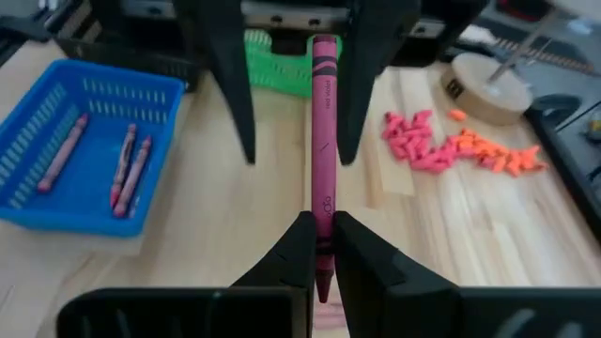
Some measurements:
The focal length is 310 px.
- What would it take, sideways and vertically, for the arm to point at the magenta crayon at pixel (324,151)? A rough figure will do.
- left: 0cm, up: 3cm
